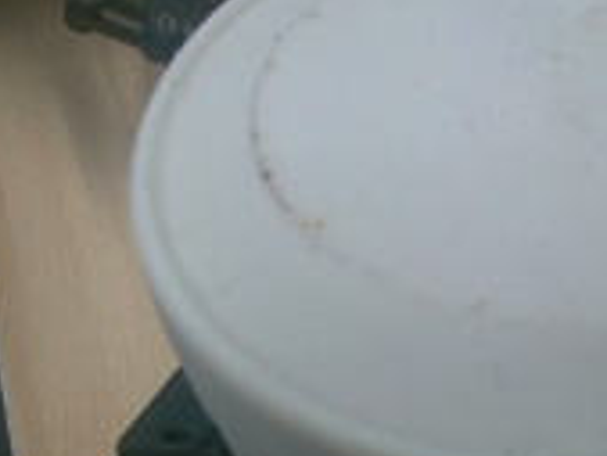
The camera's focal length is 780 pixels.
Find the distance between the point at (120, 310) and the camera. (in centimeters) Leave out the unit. 22.6
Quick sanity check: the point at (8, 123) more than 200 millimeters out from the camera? Yes
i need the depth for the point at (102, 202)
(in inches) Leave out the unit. 10.3
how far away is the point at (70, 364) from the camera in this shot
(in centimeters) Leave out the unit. 21.5
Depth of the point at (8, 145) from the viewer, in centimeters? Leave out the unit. 29.2
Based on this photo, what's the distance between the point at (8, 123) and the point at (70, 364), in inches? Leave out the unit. 4.7
